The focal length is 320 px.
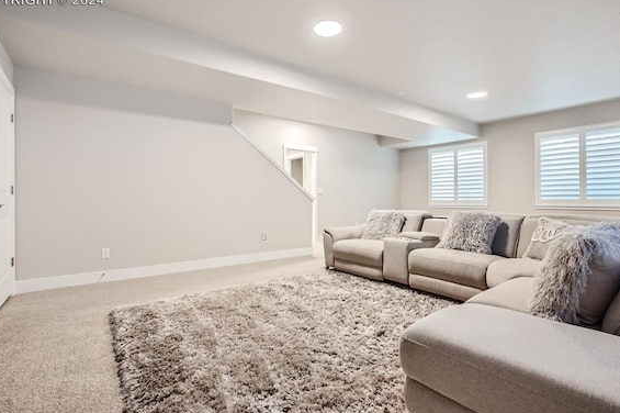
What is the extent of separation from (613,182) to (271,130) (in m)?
5.84

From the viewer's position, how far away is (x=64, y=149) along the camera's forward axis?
11.8 ft

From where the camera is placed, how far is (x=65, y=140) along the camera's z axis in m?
3.61

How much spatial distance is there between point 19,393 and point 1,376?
0.91ft

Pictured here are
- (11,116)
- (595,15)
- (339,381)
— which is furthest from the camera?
(11,116)

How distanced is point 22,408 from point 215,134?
3.64 metres

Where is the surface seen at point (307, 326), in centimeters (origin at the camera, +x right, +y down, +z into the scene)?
(-1, 84, 228)

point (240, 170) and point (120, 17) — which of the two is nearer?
point (120, 17)

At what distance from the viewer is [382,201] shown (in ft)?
27.0

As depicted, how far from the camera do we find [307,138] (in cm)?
684

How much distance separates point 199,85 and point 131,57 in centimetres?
85

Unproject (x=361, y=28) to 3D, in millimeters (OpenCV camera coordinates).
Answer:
(482, -1655, 2966)

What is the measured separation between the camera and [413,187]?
27.4 ft

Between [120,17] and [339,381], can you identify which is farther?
[120,17]

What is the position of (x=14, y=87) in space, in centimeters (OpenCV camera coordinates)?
(-297, -120, 336)

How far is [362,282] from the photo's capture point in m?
3.51

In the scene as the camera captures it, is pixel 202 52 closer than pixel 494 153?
Yes

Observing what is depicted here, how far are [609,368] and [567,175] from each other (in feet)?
19.6

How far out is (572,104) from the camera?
527 centimetres

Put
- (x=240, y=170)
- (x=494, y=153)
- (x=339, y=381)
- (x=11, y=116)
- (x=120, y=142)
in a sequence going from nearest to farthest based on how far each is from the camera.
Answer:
(x=339, y=381)
(x=11, y=116)
(x=120, y=142)
(x=240, y=170)
(x=494, y=153)

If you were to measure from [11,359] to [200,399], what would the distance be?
4.34ft

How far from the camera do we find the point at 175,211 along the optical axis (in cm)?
429

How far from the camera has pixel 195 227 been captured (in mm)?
4455
